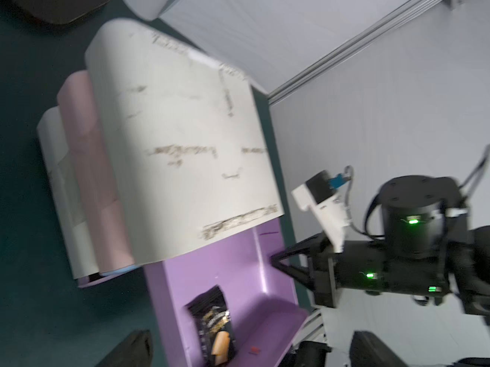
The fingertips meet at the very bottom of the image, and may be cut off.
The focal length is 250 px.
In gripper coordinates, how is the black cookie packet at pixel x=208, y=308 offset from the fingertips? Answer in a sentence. It's 4.9 cm left, 12.8 cm down and 13.4 cm forward.
